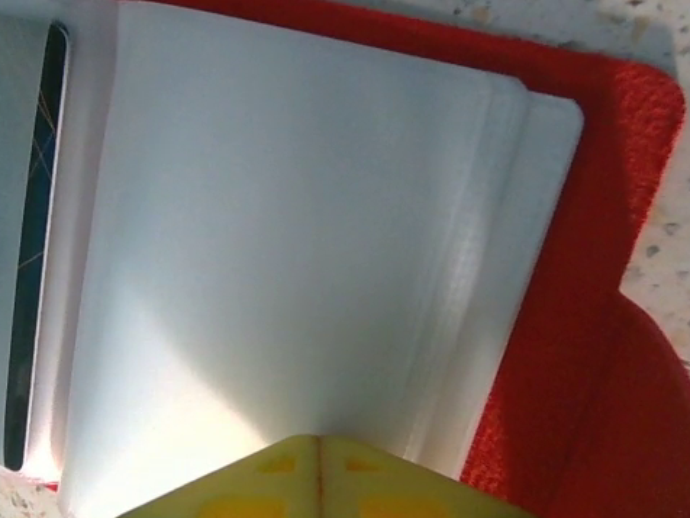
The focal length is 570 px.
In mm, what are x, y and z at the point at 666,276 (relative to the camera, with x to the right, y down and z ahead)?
(44, 2, 79)

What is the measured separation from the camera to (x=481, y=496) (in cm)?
7.0

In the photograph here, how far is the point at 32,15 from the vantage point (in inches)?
3.54

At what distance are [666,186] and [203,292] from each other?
0.224ft

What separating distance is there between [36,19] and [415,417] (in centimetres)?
8.8

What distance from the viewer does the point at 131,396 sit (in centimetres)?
9.7

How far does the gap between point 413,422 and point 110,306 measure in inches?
2.12

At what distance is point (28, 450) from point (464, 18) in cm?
11.1

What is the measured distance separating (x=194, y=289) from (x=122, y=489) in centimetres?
4.3

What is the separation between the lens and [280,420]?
3.61 inches

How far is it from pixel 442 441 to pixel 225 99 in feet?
0.199

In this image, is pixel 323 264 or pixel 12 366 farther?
pixel 12 366

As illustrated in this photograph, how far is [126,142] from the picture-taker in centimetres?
8.9

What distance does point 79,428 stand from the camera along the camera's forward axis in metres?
0.103

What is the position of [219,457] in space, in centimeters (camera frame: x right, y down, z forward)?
(-2.1, 3.4, 9.6)

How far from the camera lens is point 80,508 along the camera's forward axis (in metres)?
0.106

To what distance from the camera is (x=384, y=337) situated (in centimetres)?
8.5

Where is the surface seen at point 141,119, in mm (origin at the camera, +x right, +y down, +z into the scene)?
(-32, -22, 88)

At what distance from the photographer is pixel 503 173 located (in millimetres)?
76

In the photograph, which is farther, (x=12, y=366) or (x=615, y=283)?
(x=12, y=366)
